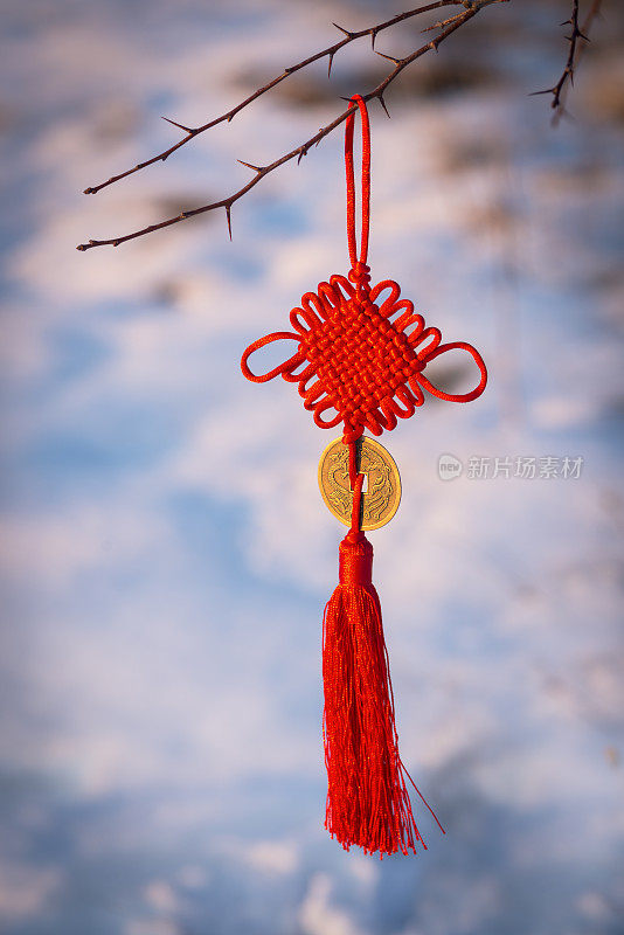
The distance from the camera to the gold coin is 37.0 cm.
The camera is separated from the chinese knot ornament by 36.1 cm.
Seen from the camera, the red tassel lies at a depth of 38.5 cm.
The spot at (207, 106) appears at a camera distance of 48.3 cm.
The chinese knot ornament at (358, 393) and the spot at (581, 125) are 16.6 cm apart.
The picture puts the spot at (76, 415) at a depth of 49.9 cm.
The depth of the spot at (617, 448) is 48.2 cm.
The spot at (581, 125) has a depth from the camera of 47.3 cm.
